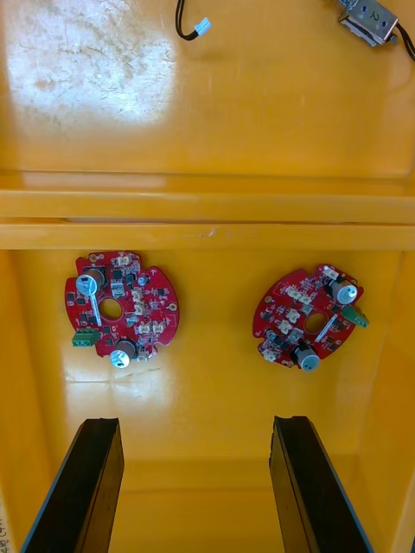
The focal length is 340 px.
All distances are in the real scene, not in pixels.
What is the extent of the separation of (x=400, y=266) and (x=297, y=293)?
88mm

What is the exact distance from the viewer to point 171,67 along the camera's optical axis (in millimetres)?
218

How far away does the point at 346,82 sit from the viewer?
0.22 meters

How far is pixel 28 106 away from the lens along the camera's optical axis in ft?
0.73

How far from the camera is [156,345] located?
274 millimetres

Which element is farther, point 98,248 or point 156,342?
point 156,342

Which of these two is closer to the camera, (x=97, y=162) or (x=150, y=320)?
(x=97, y=162)

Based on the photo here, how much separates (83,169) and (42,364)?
0.17m

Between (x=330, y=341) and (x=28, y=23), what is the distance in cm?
31.2

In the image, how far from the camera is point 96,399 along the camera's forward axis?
0.30 m

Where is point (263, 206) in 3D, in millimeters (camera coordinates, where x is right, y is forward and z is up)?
(35, 185, 33)

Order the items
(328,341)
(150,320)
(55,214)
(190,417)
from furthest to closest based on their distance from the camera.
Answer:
(190,417), (328,341), (150,320), (55,214)

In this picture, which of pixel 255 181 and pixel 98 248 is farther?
pixel 255 181

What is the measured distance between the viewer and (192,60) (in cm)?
21.7

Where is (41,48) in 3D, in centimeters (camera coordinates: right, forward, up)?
(-10.0, 21.2, 13.8)

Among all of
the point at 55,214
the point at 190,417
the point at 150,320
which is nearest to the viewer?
the point at 55,214

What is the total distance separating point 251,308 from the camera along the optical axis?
274mm

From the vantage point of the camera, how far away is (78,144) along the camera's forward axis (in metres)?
0.23

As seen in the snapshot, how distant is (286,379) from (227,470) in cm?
11.8

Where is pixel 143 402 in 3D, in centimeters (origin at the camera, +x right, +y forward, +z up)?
(-5.0, 30.3, -12.0)

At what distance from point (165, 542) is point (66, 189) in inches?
12.38

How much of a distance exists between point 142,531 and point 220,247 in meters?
0.29

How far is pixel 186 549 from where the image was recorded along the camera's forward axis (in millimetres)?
297
